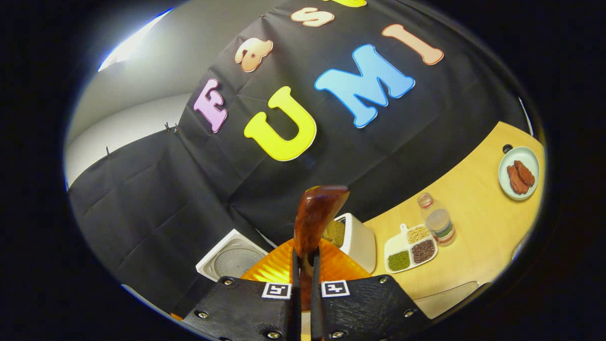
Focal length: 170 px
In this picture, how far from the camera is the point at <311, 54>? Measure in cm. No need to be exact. around 53 centimetres
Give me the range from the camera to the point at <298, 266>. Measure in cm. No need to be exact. around 9 centimetres
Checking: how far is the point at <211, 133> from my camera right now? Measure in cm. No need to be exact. around 83 centimetres
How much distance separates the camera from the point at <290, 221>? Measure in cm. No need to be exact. around 89 centimetres
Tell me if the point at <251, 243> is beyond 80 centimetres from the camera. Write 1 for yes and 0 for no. 0
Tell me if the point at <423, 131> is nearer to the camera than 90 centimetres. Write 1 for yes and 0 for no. 1
